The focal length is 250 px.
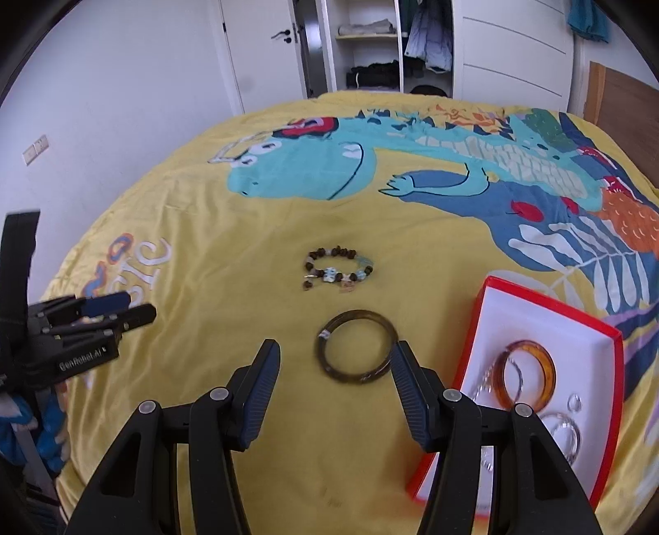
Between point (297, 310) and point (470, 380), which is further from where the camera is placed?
point (297, 310)

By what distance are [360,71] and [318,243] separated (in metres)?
1.500

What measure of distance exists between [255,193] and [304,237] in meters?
0.169

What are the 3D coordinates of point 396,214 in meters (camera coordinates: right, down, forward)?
(0.083, -0.091, 0.335)

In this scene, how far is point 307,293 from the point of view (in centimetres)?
27.8

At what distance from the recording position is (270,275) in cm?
29.8

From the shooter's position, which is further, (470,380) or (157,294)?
(157,294)

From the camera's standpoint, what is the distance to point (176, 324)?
10.55 inches

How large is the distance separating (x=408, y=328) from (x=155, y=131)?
2002 millimetres

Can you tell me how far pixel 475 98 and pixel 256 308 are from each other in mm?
1481

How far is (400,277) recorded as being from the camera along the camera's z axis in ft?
0.897

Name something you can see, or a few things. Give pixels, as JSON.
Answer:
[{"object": "beaded bracelet", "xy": [339, 270]}]

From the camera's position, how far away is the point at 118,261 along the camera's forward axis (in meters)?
0.358

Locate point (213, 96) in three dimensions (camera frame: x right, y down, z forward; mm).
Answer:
(-1068, -1614, 1590)

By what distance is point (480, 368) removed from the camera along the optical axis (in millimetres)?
196

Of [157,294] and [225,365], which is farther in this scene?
[157,294]

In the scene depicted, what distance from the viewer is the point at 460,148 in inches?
18.37

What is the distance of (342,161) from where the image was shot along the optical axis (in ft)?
1.517
